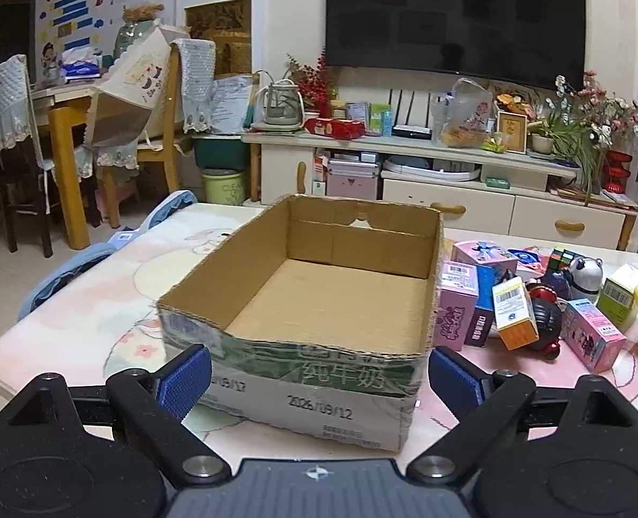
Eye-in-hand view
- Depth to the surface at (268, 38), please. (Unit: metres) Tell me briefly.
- Roughly 1.5m.
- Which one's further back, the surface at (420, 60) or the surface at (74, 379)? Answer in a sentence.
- That would be the surface at (420, 60).
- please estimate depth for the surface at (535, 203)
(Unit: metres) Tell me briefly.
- 1.1m, roughly.
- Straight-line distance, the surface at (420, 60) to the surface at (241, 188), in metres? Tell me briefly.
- approx 0.9m
